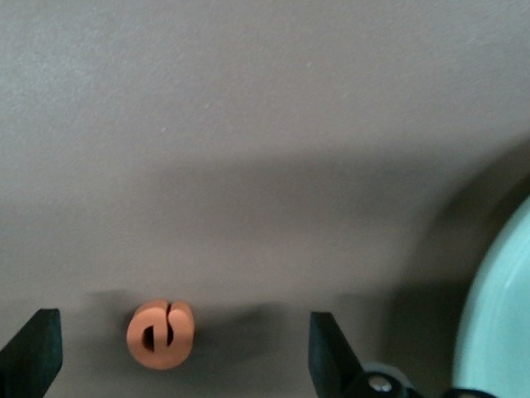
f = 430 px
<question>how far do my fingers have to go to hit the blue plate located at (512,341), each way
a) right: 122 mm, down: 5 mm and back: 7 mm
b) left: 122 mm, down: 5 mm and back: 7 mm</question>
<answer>a) right: 122 mm, down: 5 mm and back: 7 mm</answer>
